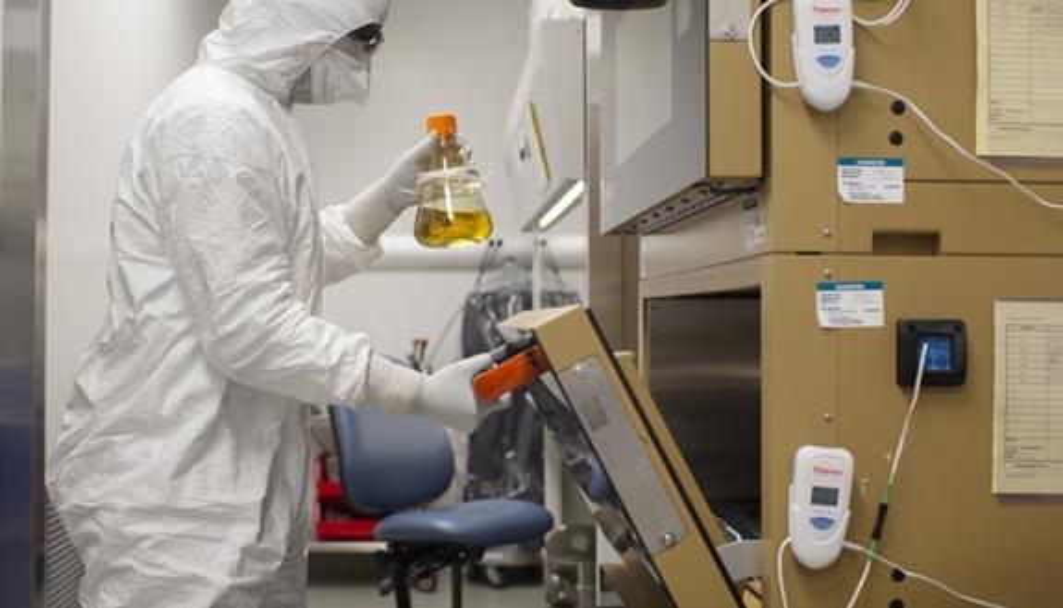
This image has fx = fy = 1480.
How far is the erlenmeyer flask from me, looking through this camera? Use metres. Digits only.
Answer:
2.39
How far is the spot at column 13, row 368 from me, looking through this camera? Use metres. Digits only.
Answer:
2.32
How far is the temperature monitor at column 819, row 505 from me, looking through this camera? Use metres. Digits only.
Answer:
1.67
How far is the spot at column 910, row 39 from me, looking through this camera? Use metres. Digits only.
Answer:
1.71
